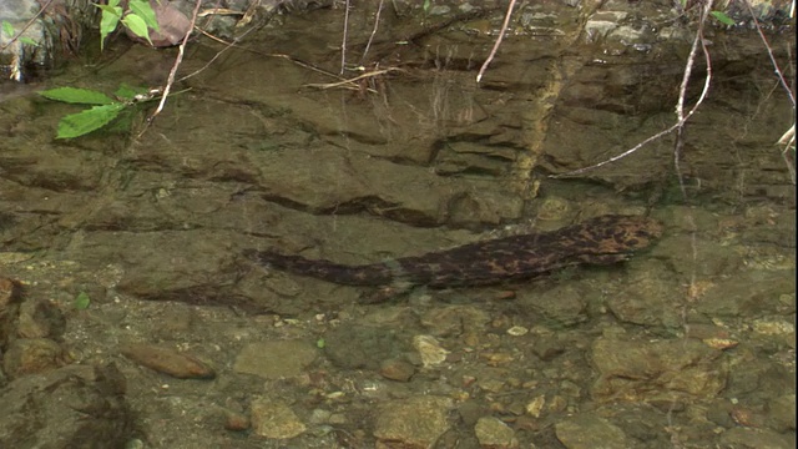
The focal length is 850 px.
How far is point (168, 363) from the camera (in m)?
2.691
